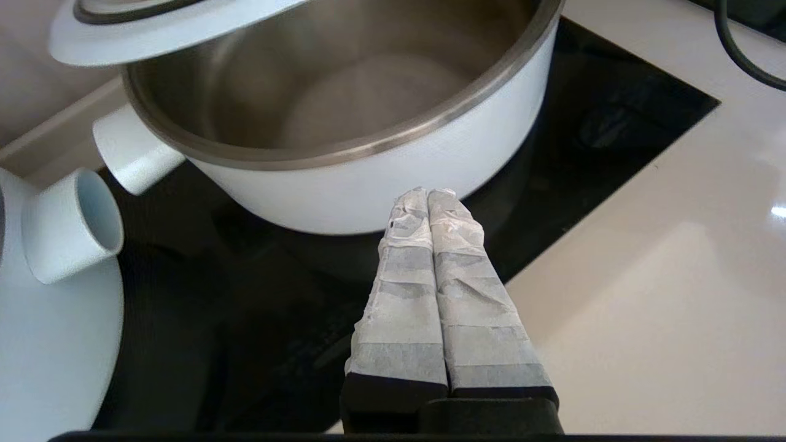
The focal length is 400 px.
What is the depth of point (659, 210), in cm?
28.1
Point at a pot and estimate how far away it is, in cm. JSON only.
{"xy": [356, 100], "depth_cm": 36.8}
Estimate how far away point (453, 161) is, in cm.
25.7
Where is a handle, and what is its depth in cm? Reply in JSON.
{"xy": [140, 158], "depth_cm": 26.8}
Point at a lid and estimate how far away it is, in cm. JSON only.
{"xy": [107, 31], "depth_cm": 17.4}
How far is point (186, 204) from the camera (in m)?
0.352
